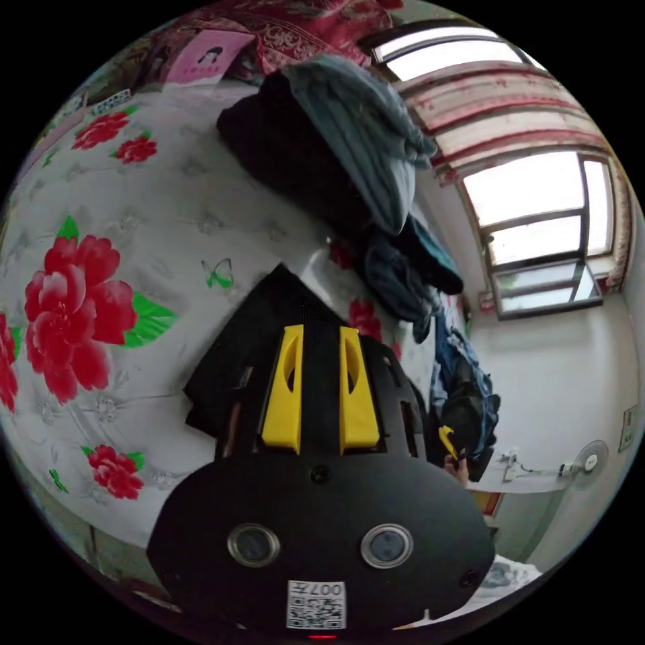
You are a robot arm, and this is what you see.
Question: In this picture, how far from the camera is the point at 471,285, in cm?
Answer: I'd say 169.1 cm.

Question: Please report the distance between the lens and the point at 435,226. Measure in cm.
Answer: Roughly 128.4 cm from the viewpoint.

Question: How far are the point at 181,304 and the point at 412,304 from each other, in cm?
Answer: About 45.1 cm, straight-line.

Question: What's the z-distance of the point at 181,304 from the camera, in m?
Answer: That's 0.191 m.

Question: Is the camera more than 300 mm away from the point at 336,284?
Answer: Yes.

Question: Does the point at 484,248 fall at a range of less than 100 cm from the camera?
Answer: No.

